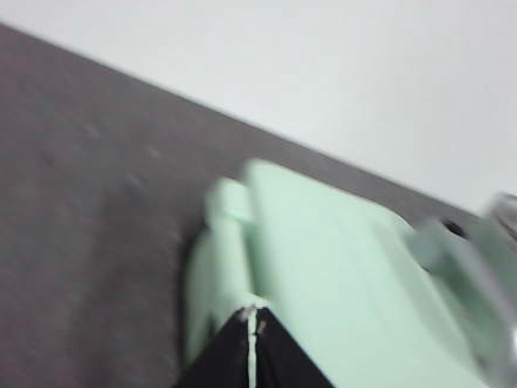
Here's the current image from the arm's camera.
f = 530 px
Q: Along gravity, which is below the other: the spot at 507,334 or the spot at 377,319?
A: the spot at 377,319
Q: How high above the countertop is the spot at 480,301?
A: roughly 11.4 centimetres
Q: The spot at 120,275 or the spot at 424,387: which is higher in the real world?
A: the spot at 424,387
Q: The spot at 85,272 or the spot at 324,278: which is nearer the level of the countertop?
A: the spot at 85,272
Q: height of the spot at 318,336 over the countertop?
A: roughly 8.7 centimetres
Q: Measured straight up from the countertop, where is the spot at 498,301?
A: roughly 12.3 centimetres
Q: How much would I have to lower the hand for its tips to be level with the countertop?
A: roughly 17.3 centimetres
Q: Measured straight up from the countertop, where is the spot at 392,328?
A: roughly 8.9 centimetres
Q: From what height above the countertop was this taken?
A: roughly 24.9 centimetres
